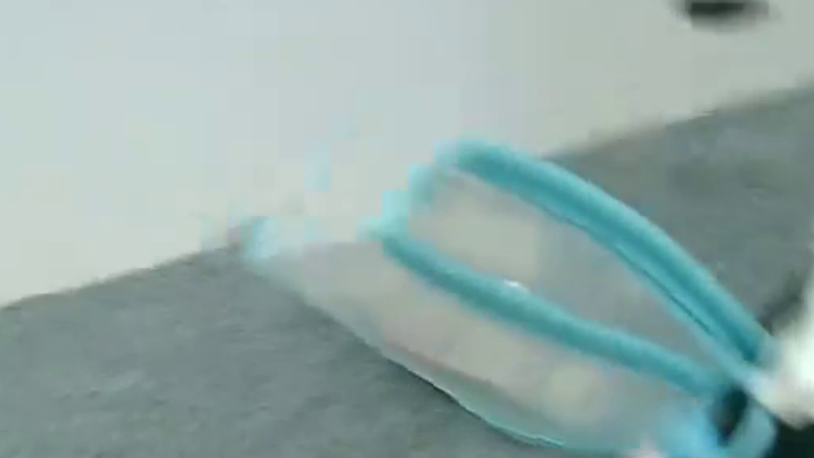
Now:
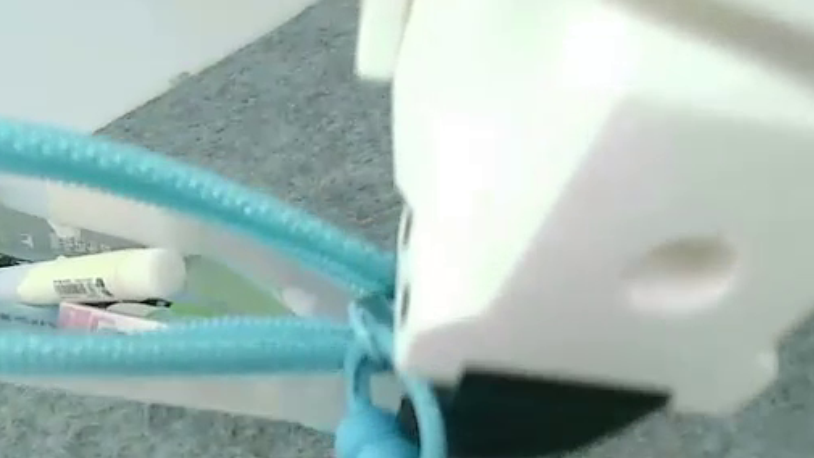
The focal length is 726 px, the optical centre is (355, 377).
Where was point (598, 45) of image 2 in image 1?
out of view
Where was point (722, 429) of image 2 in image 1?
out of view
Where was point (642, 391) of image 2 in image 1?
on the gripper
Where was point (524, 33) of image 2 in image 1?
out of view
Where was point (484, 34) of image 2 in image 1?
out of view
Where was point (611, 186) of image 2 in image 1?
out of view
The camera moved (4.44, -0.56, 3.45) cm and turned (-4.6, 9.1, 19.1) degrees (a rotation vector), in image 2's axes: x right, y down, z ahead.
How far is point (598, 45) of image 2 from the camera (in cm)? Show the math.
In image 1: out of view, so can't triangulate
Depth: about 4.8 cm
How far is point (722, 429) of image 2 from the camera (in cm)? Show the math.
In image 1: out of view, so can't triangulate
Depth: about 20.4 cm
